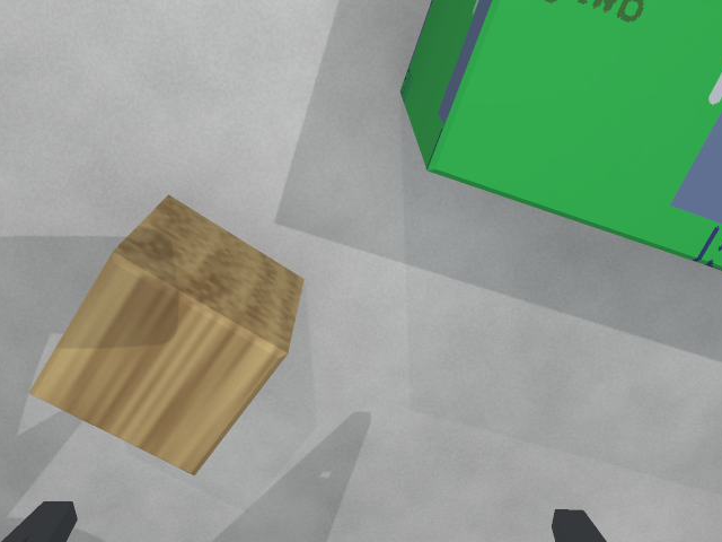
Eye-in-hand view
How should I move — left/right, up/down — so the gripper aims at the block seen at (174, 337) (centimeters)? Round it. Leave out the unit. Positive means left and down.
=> [3, -1]
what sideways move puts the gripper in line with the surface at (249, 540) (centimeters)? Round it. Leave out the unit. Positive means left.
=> 4
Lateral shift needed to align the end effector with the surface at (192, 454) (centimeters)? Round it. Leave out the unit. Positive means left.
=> 3
